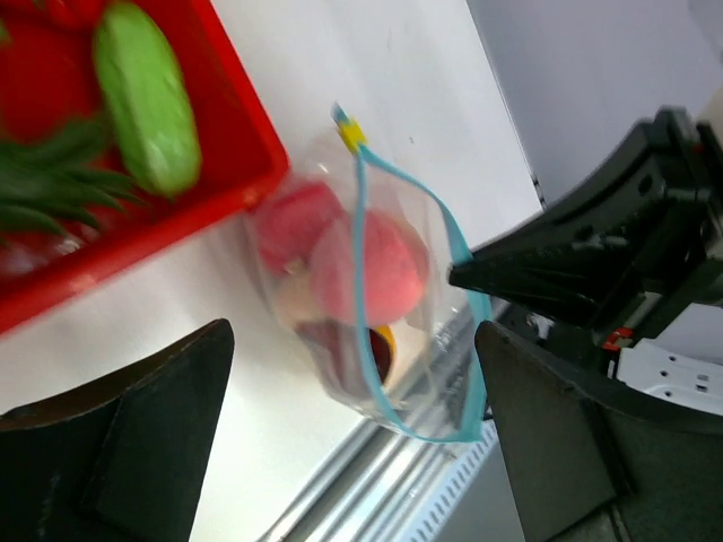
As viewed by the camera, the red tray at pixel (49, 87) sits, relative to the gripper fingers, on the left.
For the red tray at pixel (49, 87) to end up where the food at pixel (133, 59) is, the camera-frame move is 5.4 centimeters right, 1.6 centimeters up and 0.3 centimeters back.
